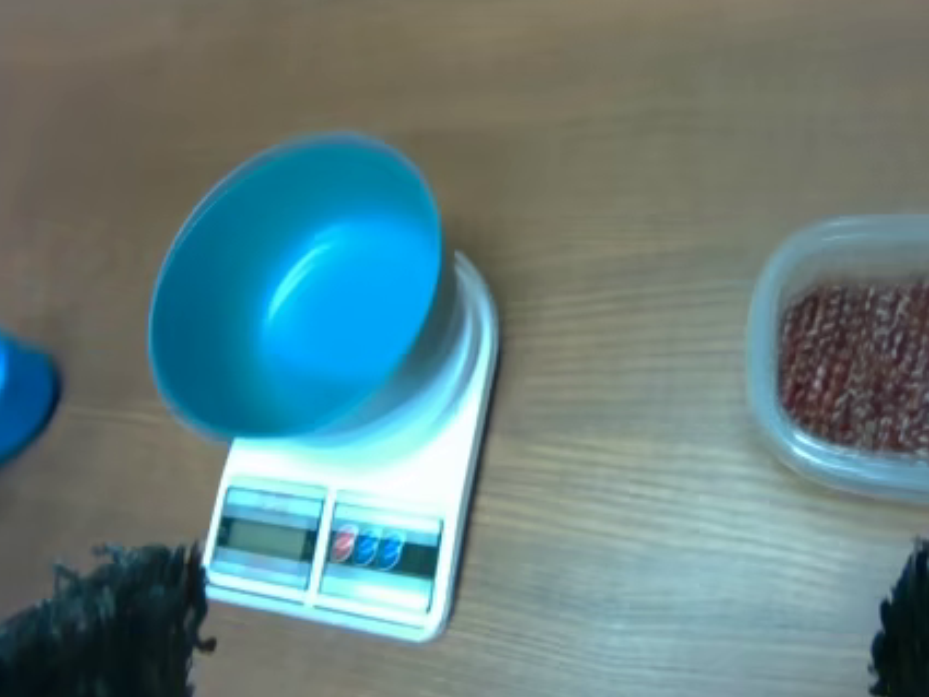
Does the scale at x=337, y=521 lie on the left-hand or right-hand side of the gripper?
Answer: Left
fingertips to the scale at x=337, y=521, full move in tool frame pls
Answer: 0.120 m to the left, 0.189 m down, 0.236 m forward
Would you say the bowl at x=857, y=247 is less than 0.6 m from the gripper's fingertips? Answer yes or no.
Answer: Yes
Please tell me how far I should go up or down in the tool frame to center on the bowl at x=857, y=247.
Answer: 0.031 m down
